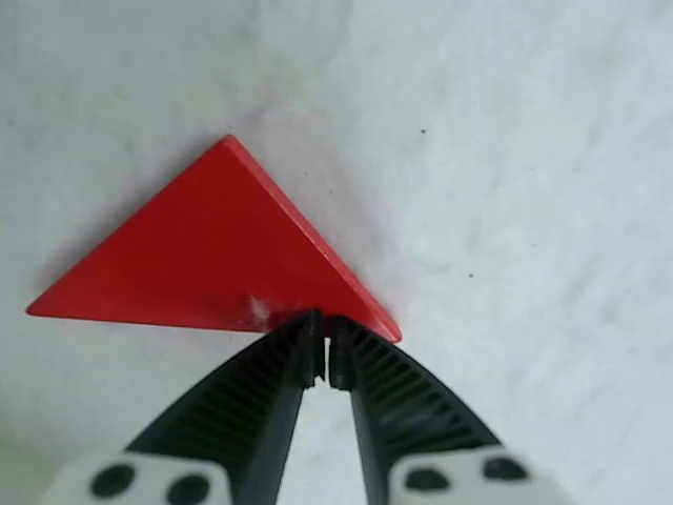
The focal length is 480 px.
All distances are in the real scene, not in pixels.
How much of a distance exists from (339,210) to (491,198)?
0.039m

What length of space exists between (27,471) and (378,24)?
0.159 m

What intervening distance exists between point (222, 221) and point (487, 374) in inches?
3.41

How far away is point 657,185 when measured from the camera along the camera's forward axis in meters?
0.122

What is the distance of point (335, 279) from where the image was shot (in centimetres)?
11.7

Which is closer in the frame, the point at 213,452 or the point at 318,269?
the point at 213,452

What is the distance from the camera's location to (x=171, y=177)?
0.117 metres

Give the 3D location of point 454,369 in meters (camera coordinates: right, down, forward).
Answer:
(0.036, 0.036, 0.137)

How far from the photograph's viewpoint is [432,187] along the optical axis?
0.394ft

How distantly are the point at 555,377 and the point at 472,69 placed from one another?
90 millimetres

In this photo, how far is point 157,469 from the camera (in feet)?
0.237

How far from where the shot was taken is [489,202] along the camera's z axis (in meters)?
0.122

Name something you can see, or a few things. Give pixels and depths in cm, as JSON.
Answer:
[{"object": "red triangle", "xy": [211, 259], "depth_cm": 11.4}]

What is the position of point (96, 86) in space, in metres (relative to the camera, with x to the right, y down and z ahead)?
(-0.054, -0.036, 0.110)

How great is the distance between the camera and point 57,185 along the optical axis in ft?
0.382

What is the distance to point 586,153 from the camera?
119 millimetres

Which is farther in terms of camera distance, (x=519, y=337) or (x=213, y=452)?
(x=519, y=337)

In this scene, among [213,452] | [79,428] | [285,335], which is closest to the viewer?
[213,452]
